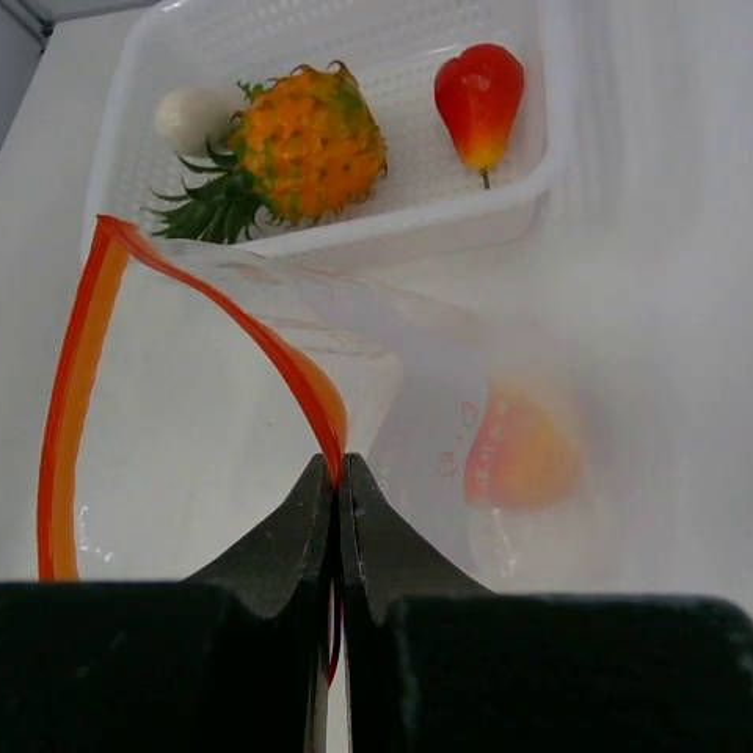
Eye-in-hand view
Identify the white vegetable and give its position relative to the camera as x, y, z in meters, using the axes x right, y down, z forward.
-0.115, -0.188, 0.433
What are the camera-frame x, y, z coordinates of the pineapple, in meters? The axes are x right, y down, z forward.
-0.034, -0.151, 0.411
